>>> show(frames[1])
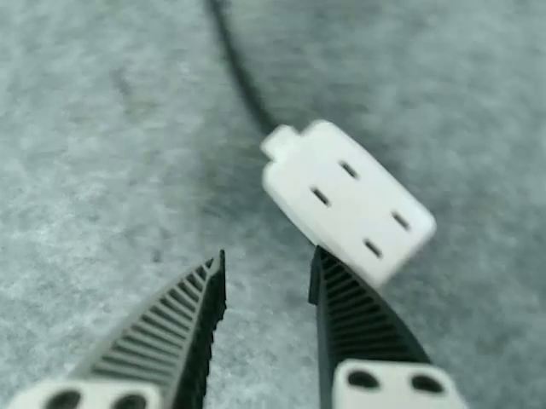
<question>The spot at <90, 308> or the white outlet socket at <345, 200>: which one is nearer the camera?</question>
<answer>the white outlet socket at <345, 200></answer>
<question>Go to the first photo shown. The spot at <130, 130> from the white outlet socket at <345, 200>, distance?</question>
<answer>about 85 millimetres</answer>
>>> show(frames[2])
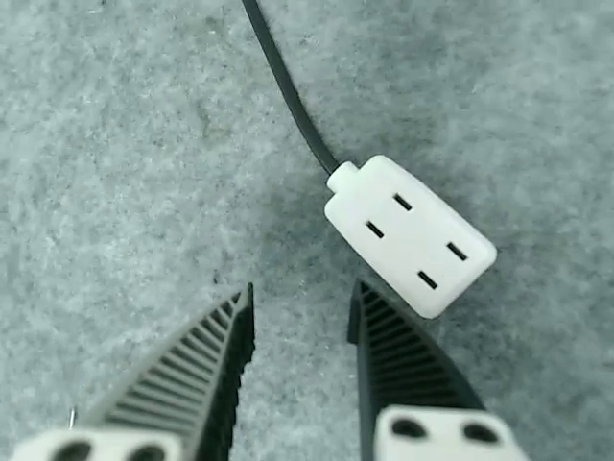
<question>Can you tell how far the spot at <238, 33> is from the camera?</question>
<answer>about 170 millimetres</answer>
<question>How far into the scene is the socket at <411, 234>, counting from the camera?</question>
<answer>about 130 millimetres</answer>
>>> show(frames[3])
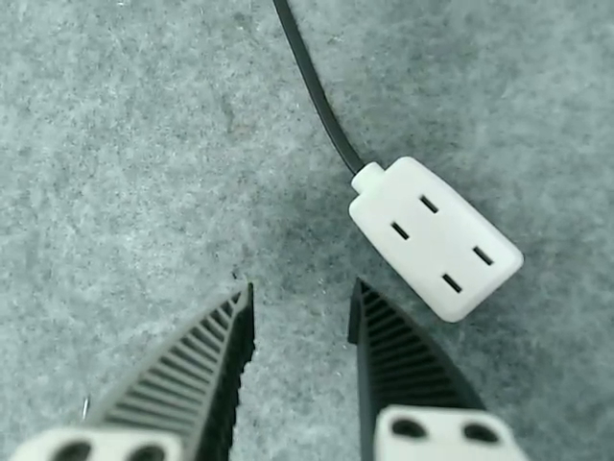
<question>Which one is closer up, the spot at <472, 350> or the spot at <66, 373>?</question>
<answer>the spot at <472, 350></answer>
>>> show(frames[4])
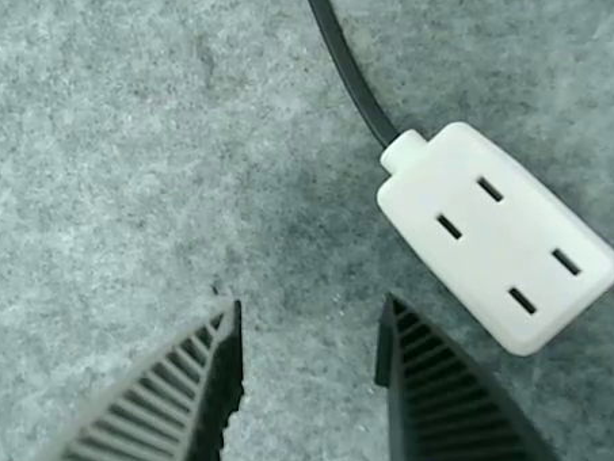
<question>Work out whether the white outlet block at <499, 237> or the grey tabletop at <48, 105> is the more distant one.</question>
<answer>the grey tabletop</answer>
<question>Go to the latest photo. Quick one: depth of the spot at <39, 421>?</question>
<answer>about 177 millimetres</answer>
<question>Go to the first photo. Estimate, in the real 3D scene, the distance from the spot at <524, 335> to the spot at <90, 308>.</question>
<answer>about 161 millimetres</answer>
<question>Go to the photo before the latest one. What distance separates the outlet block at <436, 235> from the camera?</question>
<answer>about 130 millimetres</answer>
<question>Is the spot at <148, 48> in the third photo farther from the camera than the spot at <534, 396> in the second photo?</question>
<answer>yes</answer>
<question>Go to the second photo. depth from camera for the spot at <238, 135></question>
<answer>about 167 millimetres</answer>
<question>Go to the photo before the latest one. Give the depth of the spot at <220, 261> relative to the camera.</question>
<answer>about 168 millimetres</answer>
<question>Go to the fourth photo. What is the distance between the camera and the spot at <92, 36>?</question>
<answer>about 181 millimetres</answer>
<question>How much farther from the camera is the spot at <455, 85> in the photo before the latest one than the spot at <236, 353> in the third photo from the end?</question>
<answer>48 millimetres</answer>
